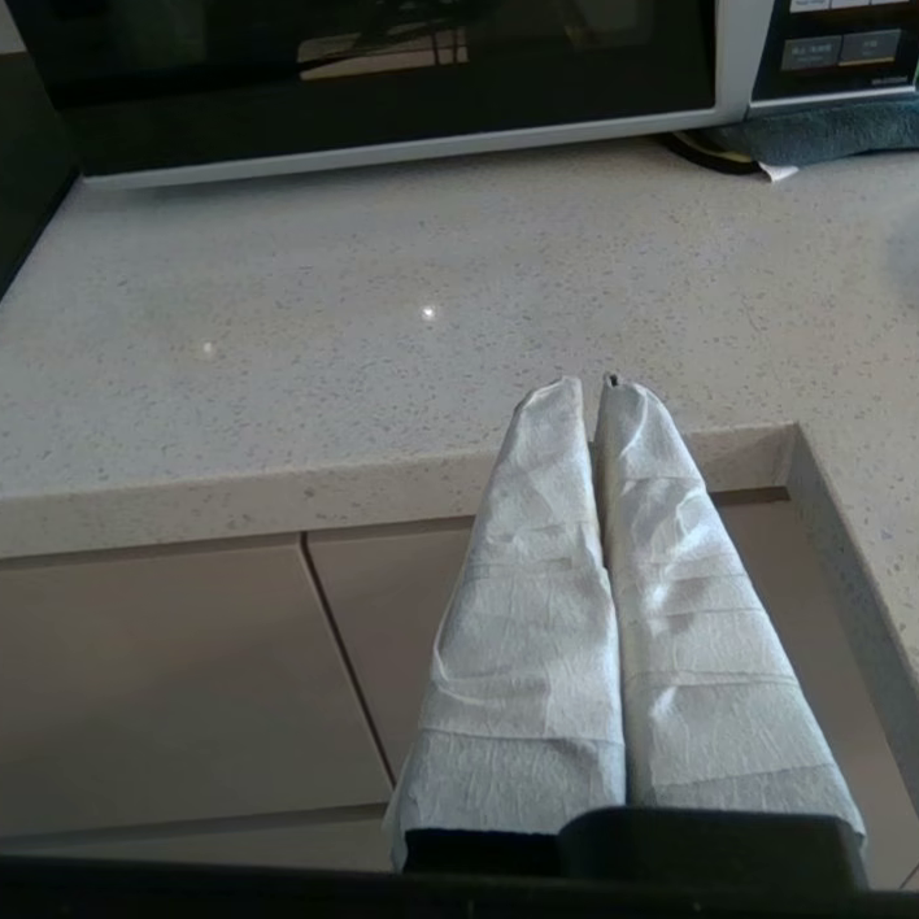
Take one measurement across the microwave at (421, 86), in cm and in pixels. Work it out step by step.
Physical size ≈ 47.5 cm
Edges: (43, 86), (914, 86)
Size in the image = 914 − 43 = 871 px
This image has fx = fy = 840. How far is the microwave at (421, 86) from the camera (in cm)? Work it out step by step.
Distance = focal length × physical size / size in the image = 840 × 47.5 / 871 = 45.8 cm
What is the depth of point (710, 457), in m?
0.343
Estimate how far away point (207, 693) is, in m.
0.432
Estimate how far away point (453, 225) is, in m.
0.464
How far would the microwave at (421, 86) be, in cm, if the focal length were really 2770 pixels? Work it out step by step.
Distance = focal length × physical size / size in the image = 2770 × 47.5 / 871 = 151.1 cm
